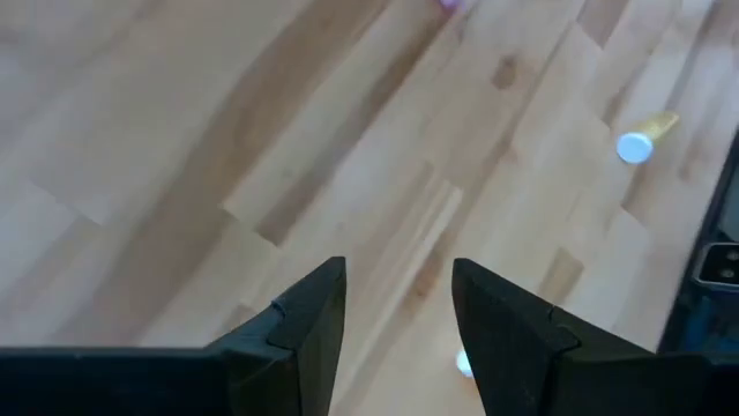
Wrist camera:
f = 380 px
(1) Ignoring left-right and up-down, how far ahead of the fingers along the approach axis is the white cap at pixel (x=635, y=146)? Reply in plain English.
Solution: That'd be 23.0 cm.
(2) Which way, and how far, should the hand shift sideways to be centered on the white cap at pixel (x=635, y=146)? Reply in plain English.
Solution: Roughly 22.0 cm right for the white cap at pixel (x=635, y=146).
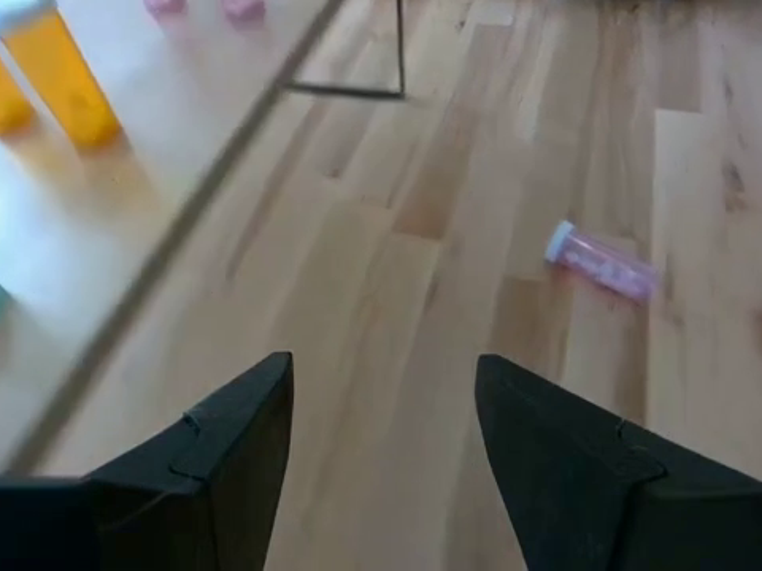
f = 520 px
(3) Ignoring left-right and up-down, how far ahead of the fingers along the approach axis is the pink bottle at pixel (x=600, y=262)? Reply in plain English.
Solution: That'd be 20.9 cm.
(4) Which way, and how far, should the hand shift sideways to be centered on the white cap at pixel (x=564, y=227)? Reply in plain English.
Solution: Roughly 12.5 cm right for the white cap at pixel (x=564, y=227).
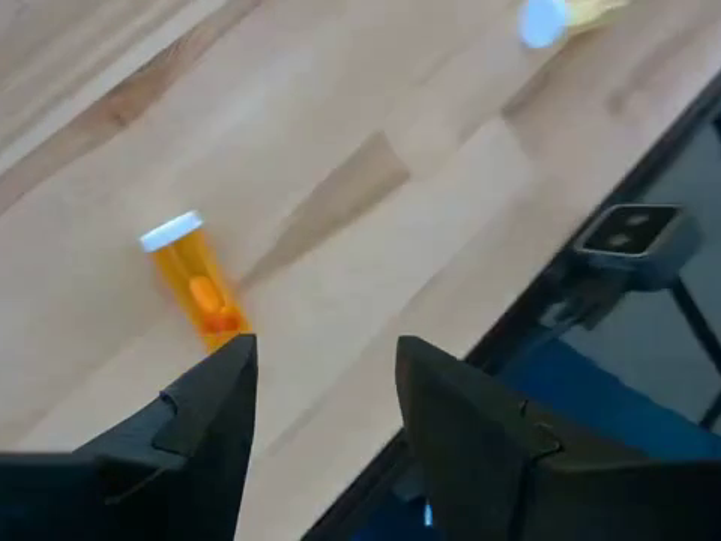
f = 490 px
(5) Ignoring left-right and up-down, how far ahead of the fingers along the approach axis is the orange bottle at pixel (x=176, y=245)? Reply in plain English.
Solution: That'd be 12.0 cm.
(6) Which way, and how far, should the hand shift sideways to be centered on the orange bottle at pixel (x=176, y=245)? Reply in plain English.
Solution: Roughly 6.4 cm left for the orange bottle at pixel (x=176, y=245).
